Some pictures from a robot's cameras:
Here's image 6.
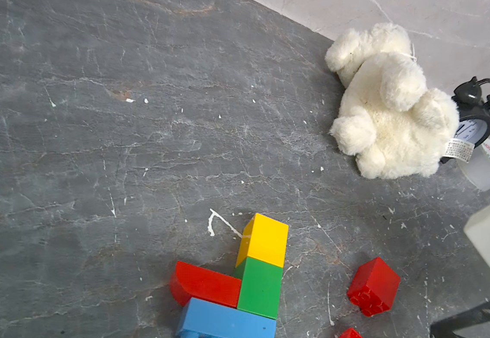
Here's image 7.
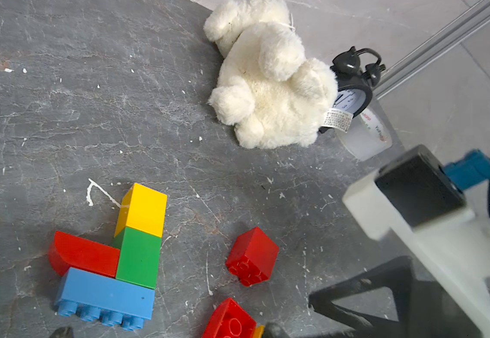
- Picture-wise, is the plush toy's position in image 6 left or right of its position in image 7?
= right
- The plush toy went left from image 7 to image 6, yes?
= no
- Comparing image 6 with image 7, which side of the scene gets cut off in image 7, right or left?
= left
